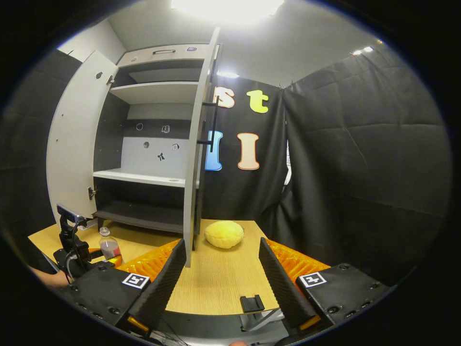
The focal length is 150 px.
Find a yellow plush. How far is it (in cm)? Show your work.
Position in the image: (224, 233)
Opposite edges: (203, 234), (244, 234)
Apparent size = 244 − 203 = 41 px
Actual size ≈ 18.8 cm
Depth = focal length × actual size / apparent size = 150 × 18.8 / 41 = 68.8 cm
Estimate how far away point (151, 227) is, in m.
0.56
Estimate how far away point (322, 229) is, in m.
0.68
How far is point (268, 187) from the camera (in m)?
1.14
